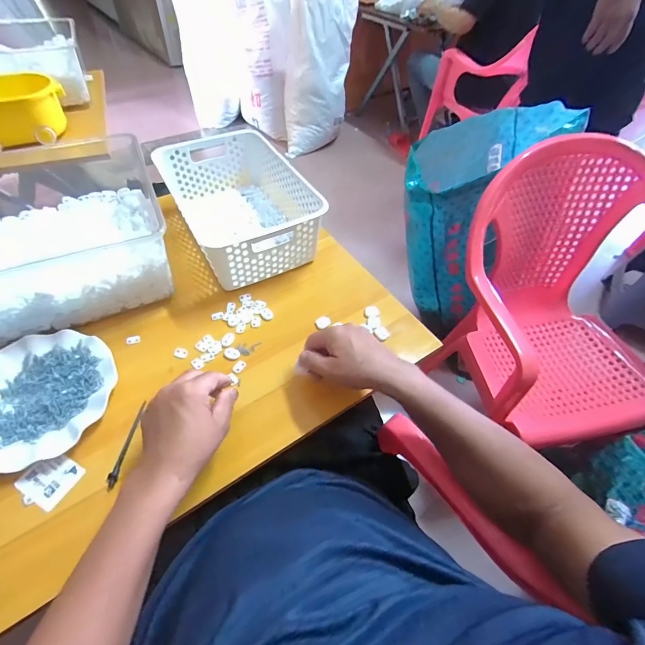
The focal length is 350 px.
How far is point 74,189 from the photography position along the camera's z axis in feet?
4.109

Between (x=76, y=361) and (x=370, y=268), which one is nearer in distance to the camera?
(x=76, y=361)

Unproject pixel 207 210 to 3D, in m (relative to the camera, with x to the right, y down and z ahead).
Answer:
(-0.226, -0.219, 0.685)

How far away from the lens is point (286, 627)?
243 millimetres

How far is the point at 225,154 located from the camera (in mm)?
694

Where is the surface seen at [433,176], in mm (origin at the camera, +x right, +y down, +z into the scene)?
(282, -372, 890)

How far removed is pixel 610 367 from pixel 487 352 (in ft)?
0.887

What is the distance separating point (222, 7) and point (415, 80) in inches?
37.96

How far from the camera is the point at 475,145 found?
0.824 metres

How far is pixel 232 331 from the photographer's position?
525mm

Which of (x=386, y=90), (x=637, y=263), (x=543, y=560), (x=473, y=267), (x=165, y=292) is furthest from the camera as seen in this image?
(x=386, y=90)

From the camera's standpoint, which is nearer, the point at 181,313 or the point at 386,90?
the point at 181,313

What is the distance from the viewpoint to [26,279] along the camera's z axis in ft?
1.523

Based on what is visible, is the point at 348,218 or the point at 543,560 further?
the point at 348,218

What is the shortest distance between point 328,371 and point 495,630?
0.254 meters

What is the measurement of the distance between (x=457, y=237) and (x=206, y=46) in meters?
1.796

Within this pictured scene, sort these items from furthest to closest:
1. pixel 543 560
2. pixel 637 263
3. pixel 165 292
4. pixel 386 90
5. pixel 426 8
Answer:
pixel 386 90 > pixel 426 8 > pixel 637 263 > pixel 165 292 > pixel 543 560

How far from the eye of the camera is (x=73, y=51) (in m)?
0.918

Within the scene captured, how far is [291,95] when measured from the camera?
1.699m

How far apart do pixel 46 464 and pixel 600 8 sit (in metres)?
1.333

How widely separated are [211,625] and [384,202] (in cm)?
156.0

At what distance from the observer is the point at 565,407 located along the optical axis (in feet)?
2.265

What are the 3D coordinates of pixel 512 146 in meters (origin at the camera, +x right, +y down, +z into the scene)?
(0.441, -0.408, 0.808)
